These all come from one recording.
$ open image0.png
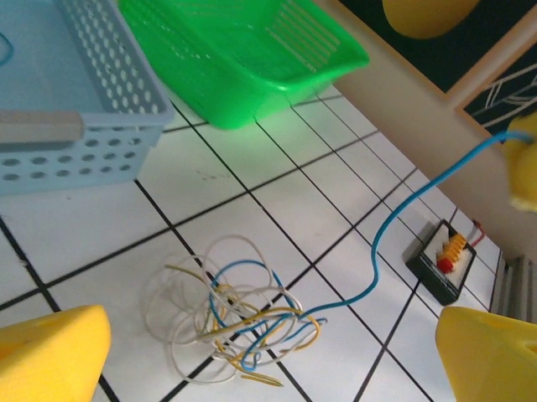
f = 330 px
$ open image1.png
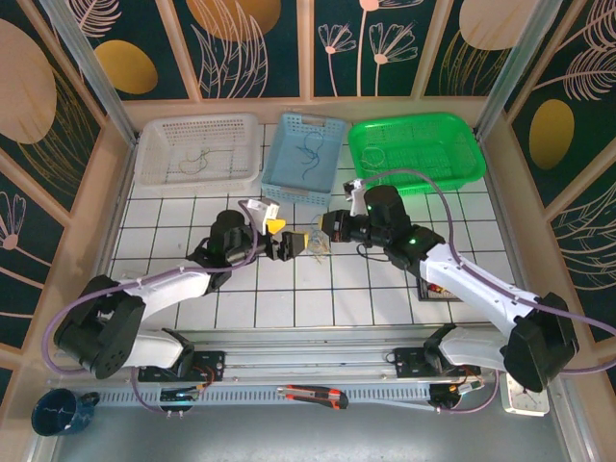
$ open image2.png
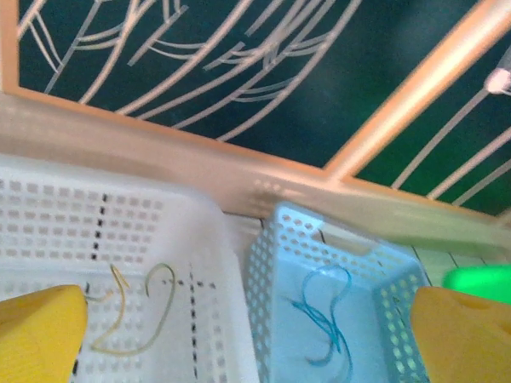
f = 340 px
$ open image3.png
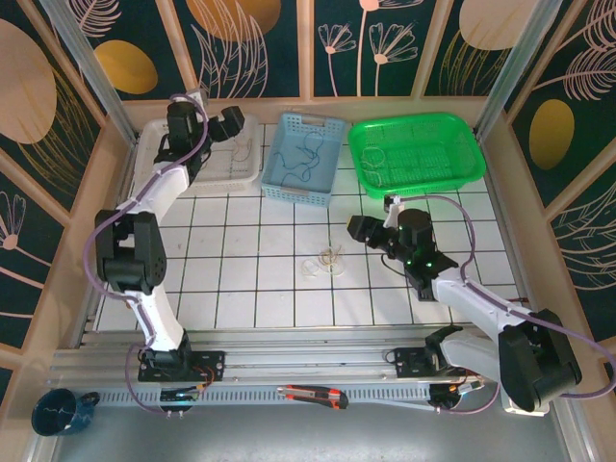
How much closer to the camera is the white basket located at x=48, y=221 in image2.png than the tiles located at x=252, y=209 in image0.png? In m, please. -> 0.061 m
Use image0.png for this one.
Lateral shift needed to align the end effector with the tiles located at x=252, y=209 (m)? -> left: 0.018 m
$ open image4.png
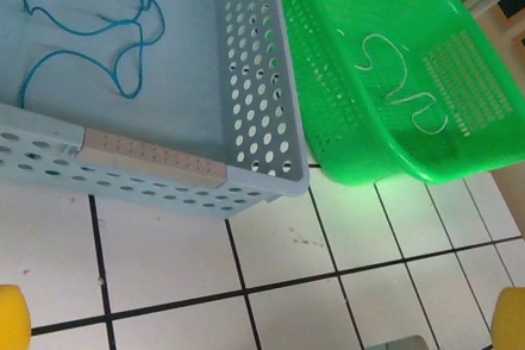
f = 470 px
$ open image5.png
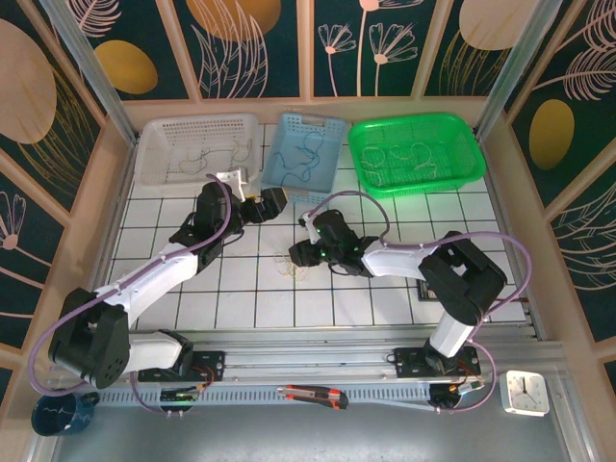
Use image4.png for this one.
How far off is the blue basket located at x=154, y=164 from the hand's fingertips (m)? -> approx. 0.150 m
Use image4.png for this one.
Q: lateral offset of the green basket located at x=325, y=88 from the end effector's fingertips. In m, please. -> right: 0.060 m
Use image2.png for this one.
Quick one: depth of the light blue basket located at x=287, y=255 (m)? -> approx. 0.415 m
